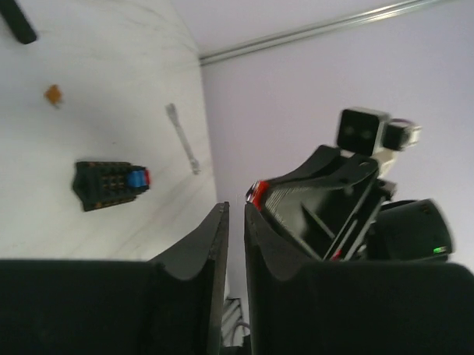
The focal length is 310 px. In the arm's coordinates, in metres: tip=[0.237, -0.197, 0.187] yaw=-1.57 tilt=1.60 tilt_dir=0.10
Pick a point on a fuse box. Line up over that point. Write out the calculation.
Fuse box: pixel (108, 186)
Going straight down, the gripper lands: left of the picture
Gap right in the picture ≈ 0.082 m
Gap up in the picture ≈ 0.120 m
Picture right, in the arm's axes = (cos(yaw), sin(yaw)) = (cos(-1.57), sin(-1.57)) = (0.001, -1.000)
Picture up, in the arm's axes = (-sin(yaw), cos(yaw)) = (1.000, 0.001)
Move = gap right × picture right + gap up × picture up = 0.082 × (0.001, -1.000) + 0.120 × (1.000, 0.001) = (0.120, -0.082) m
Target = tip + move = (0.237, -0.197) + (0.120, -0.082) = (0.357, -0.279) m
Distance to move = √(0.120² + (-0.082)²) = 0.145 m
Lined up before moving (within 0.02 m)? 0.145 ≥ 0.02, so no
